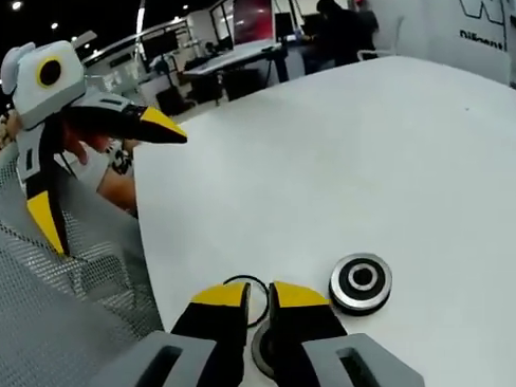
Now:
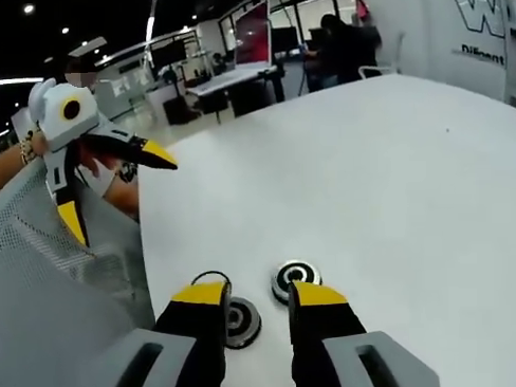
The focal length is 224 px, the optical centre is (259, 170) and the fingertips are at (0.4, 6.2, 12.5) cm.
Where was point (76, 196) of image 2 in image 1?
[54, 185]
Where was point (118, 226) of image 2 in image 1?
[114, 223]
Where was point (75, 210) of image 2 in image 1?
[49, 202]
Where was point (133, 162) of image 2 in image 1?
[129, 143]
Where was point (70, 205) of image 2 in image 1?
[43, 196]
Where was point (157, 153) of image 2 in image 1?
[159, 122]
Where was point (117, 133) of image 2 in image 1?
[109, 103]
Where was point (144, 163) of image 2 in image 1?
[143, 138]
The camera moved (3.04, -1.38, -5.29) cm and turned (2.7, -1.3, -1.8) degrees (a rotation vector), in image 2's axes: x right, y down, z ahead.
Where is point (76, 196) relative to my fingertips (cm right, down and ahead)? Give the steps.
In image 1: (54, 185)
Lens distortion: too large to triangulate
Depth ~ 17.1 cm
Right of the camera ~ -18.7 cm
Down from the camera ~ 2.6 cm
Offset = (right, down, depth) - fingertips = (-18.7, 2.6, 17.1) - (0.4, 6.2, 12.5) = (-19.1, -3.6, 4.6) cm
If I closed now, would that point be between the fingertips? no
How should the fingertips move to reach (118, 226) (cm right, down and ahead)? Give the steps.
In image 1: (114, 223)
Lens distortion: too large to triangulate
Depth ~ 26.4 cm
Right of the camera ~ -19.9 cm
Down from the camera ~ 8.0 cm
Offset = (right, down, depth) - fingertips = (-19.9, 8.0, 26.4) - (0.4, 6.2, 12.5) = (-20.3, 1.8, 13.9) cm
If I closed now, would that point be between the fingertips? no
